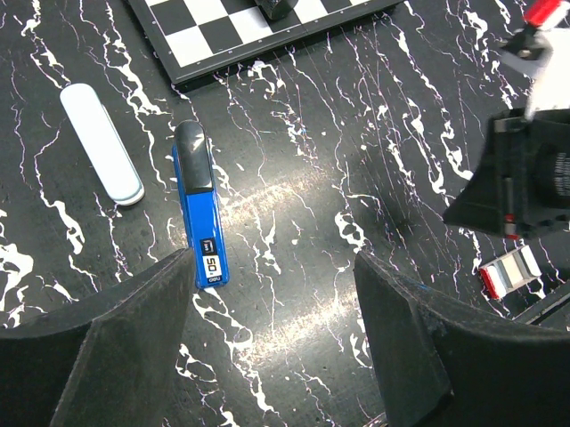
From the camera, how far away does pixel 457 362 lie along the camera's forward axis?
2.54 inches

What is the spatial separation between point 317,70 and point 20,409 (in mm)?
408

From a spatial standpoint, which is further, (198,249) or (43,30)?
(43,30)

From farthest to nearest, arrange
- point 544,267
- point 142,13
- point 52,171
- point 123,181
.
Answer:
point 544,267
point 142,13
point 52,171
point 123,181

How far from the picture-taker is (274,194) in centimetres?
36.4

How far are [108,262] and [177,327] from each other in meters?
0.229

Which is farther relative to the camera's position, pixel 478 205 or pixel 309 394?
pixel 309 394

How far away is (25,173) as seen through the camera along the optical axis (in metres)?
0.316

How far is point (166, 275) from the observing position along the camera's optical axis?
0.363 feet

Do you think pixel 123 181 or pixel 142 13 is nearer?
pixel 123 181

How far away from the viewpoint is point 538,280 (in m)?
0.420

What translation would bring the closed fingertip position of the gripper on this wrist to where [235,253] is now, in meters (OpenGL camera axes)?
(-0.041, -0.018, -0.196)

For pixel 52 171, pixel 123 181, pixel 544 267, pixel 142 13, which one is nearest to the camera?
pixel 123 181

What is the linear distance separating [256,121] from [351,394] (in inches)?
11.72

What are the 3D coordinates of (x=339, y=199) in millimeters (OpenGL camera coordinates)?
(67, 18, -380)

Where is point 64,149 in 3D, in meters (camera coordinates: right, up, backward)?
(-0.202, 0.064, -0.326)

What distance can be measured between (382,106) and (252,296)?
10.45 inches

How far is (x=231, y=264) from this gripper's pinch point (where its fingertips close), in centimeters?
20.1

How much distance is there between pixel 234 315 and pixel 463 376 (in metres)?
0.291

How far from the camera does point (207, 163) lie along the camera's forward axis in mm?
301

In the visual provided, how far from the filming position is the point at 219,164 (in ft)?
1.172

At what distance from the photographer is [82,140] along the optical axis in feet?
0.953

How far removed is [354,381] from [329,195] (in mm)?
193

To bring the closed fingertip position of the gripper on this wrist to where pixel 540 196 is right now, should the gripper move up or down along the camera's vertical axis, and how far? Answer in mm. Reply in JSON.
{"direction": "up", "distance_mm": 33}

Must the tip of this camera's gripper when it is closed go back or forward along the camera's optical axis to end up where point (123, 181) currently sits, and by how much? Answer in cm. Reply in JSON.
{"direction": "forward", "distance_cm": 14.8}

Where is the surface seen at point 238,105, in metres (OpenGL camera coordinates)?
(-0.043, 0.118, -0.372)

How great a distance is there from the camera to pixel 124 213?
0.329 meters
